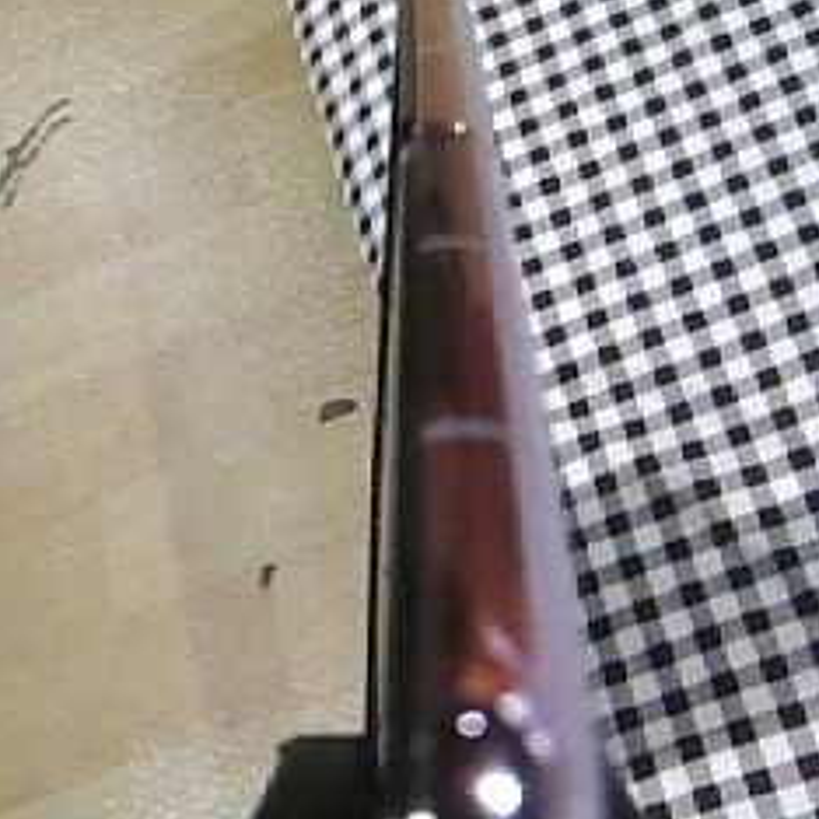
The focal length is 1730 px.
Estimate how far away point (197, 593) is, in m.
1.37
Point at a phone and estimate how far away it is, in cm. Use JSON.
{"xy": [446, 348], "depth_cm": 10.7}
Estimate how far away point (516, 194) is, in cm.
80.5
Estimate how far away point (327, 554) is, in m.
1.35
